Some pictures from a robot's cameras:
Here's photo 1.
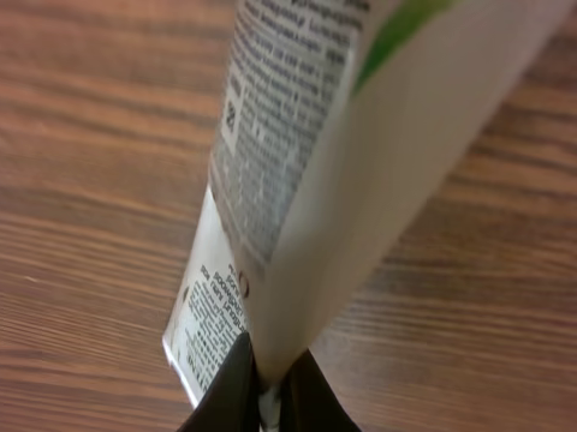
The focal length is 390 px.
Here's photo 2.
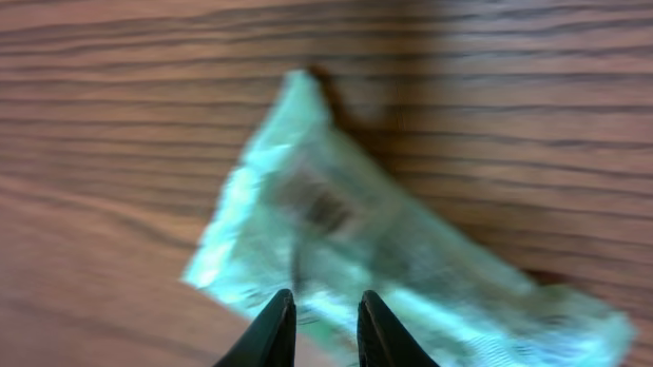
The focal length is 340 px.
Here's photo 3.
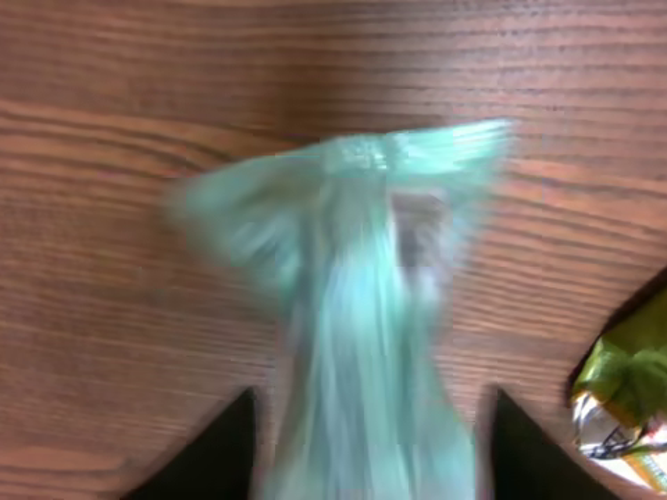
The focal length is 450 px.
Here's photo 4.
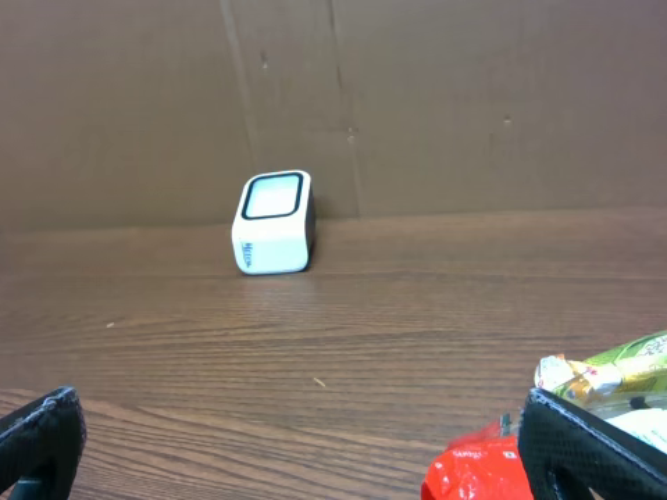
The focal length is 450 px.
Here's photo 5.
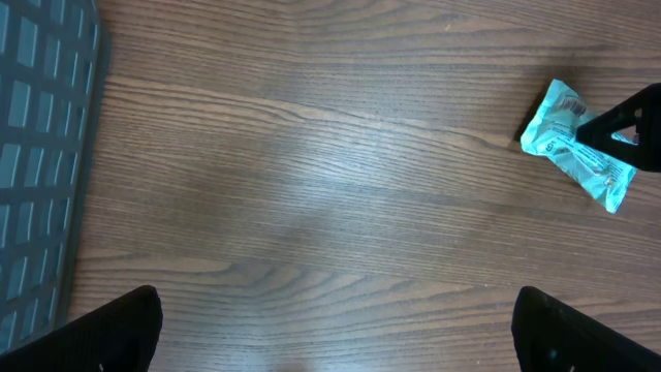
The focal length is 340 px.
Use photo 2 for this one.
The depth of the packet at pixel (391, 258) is 0.117 m.
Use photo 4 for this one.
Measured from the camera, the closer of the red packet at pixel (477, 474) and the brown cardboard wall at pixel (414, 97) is the red packet.
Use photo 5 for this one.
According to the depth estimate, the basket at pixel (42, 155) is 0.237 m from the camera.
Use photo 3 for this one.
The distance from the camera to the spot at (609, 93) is 0.156 m.
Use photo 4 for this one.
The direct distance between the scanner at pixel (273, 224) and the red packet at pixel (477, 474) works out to 0.358 m.
